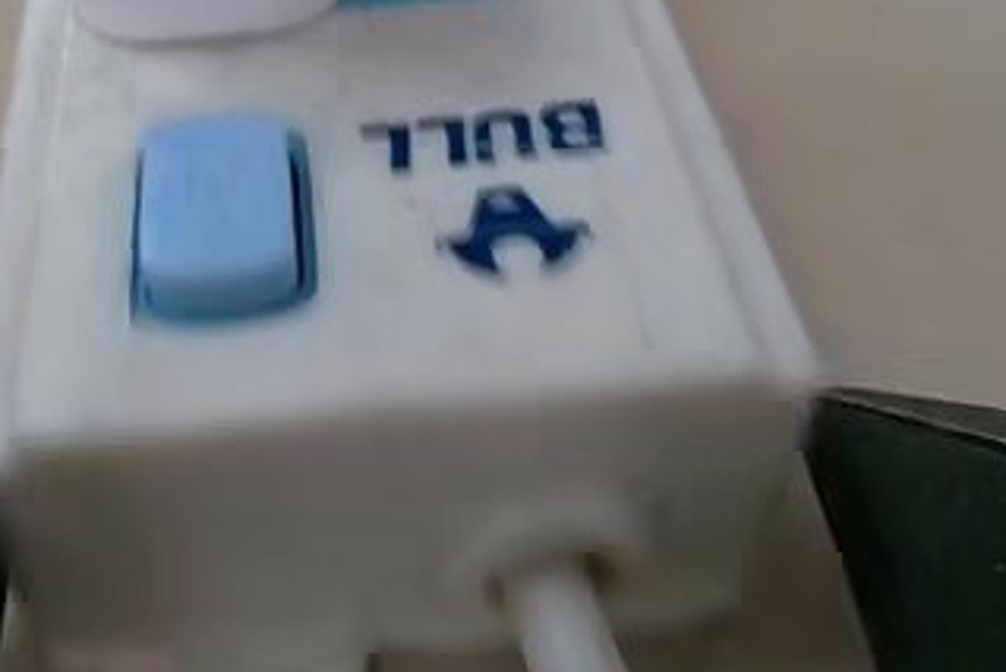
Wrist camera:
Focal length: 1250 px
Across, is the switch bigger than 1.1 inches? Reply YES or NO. NO
